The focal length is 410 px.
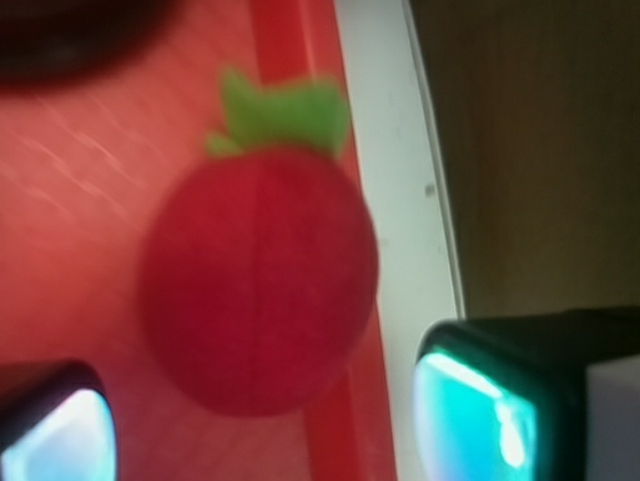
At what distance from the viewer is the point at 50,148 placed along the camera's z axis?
0.084m

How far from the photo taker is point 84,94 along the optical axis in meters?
0.088

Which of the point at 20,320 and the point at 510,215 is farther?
the point at 510,215

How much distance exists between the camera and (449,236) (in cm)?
14.0

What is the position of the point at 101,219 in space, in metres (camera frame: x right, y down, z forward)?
(-0.050, -0.005, 0.089)

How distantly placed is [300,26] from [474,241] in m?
0.087

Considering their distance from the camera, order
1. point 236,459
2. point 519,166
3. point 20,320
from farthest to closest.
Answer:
1. point 519,166
2. point 236,459
3. point 20,320

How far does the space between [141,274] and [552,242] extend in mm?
115

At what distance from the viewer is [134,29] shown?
0.300 ft

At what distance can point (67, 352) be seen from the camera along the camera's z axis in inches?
3.32

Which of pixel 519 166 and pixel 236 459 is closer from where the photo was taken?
pixel 236 459

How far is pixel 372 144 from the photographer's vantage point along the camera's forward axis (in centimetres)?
12.8

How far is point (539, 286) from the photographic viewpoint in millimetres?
131

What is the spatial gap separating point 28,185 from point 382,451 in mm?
104

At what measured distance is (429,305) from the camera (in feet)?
0.447

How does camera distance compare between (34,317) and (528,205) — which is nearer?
(34,317)

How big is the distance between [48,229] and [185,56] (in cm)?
5.4

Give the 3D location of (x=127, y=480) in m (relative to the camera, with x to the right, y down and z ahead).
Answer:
(-0.044, 0.056, 0.089)

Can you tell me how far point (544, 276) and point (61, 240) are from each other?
133mm

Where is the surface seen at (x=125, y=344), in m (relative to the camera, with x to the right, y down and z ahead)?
(-0.045, 0.024, 0.090)

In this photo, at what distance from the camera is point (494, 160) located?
13.4 cm

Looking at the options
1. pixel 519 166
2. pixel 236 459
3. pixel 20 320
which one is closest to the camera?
pixel 20 320

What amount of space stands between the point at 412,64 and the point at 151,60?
3.35 inches
